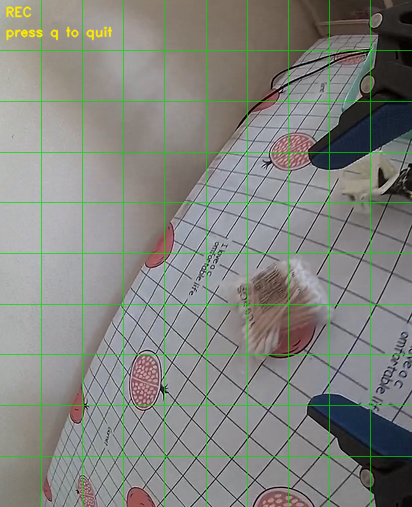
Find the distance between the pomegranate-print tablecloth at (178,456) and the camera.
21.7 centimetres
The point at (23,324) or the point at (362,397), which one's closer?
The point at (362,397)
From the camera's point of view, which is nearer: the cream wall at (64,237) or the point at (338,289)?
The point at (338,289)
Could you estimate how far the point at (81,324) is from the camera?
41.2 centimetres
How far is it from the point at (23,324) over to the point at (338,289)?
44.0 centimetres
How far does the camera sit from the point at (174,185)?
44.2 centimetres
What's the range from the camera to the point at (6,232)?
30.7 centimetres
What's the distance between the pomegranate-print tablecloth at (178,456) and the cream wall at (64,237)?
32.7 centimetres
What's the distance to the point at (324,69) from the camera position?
34.2 centimetres
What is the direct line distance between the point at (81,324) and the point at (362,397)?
41.9 centimetres
